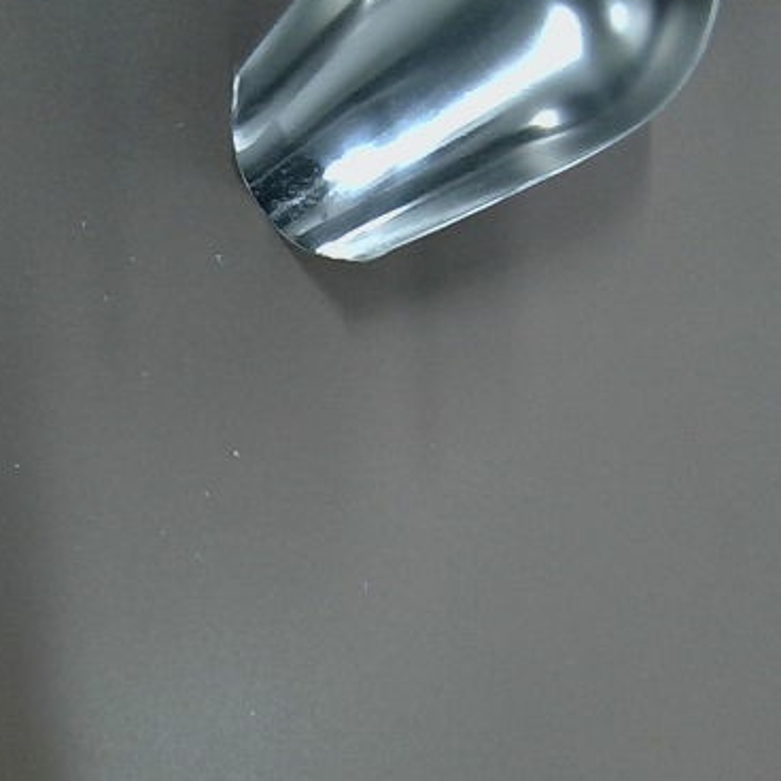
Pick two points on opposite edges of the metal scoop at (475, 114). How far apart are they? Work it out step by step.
Actual size ≈ 12.6 cm
Edges: (232, 114), (654, 114)
Apparent size = 654 − 232 = 422 px
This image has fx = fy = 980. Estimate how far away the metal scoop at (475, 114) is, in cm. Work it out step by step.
Distance = focal length × actual size ÷ apparent size = 980 × 12.6 ÷ 422 = 29.3 cm
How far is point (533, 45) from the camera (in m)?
0.29
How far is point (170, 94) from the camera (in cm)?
31.3
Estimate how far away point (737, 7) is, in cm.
32.4
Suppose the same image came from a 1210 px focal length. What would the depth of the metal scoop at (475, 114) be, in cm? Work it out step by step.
Distance = focal length × actual size ÷ apparent size = 1210 × 12.6 ÷ 422 = 36.1 cm
